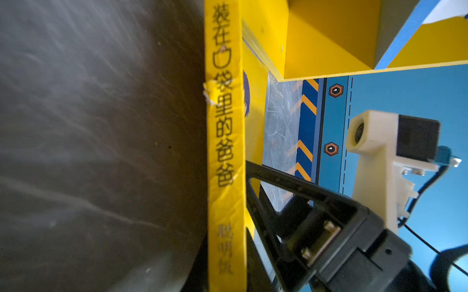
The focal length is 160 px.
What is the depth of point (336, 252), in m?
0.090
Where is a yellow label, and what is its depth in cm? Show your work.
Position in the image: (223, 31)
Edge pixels: (207, 146), (244, 145)
Apparent span = √((244 − 207)² + (146 − 145)²) = 37 px
Physical span ≈ 1.3 cm
Distance from the camera = focal length × physical span ÷ apparent span = 160 × 1.3 ÷ 37 = 5.6 cm
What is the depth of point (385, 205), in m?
0.113
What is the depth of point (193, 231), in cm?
13.0
